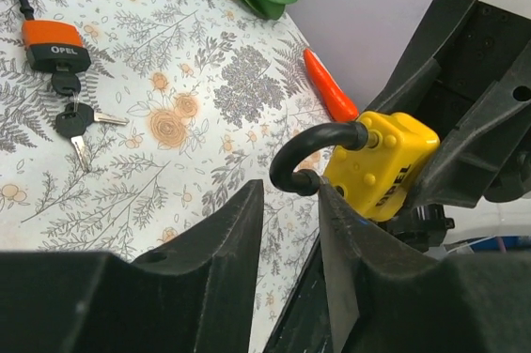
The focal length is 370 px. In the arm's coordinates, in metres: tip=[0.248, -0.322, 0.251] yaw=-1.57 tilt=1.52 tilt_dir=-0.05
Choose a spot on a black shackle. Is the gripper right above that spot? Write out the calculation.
Black shackle: at (25, 7)
Going straight down, the gripper lands at: (290, 189)
Error right in the picture ≈ -0.122 m
Error up in the picture ≈ 0.208 m
Picture right, in the arm's axes = (cos(yaw), sin(yaw)) = (cos(-1.57), sin(-1.57)) = (0.001, -1.000)
Picture up, in the arm's axes = (-sin(yaw), cos(yaw)) = (1.000, 0.001)
Move = error right × picture right + error up × picture up = -0.122 × (0.001, -1.000) + 0.208 × (1.000, 0.001) = (0.208, 0.122) m
Target = tip + move = (0.248, -0.322) + (0.208, 0.122) = (0.456, -0.200) m
Distance to move = √(0.208² + 0.122²) = 0.241 m
Lined up (within 0.02 m)? 0.241 ≥ 0.02, so no
